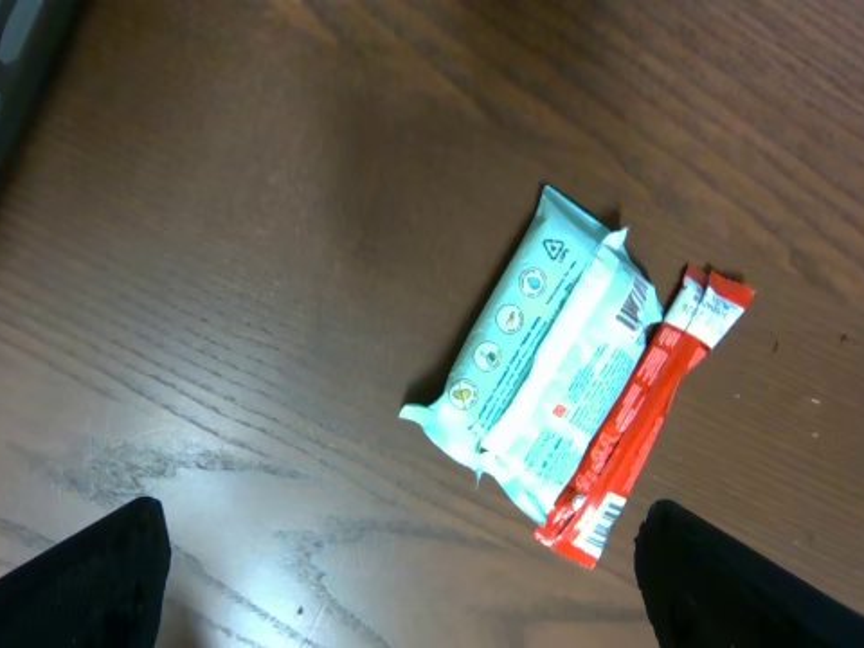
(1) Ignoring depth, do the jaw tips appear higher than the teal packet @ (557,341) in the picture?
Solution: no
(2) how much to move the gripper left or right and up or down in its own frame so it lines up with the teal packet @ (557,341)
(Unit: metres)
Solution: right by 0.069; down by 0.045
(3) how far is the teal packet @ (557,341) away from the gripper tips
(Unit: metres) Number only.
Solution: 0.175
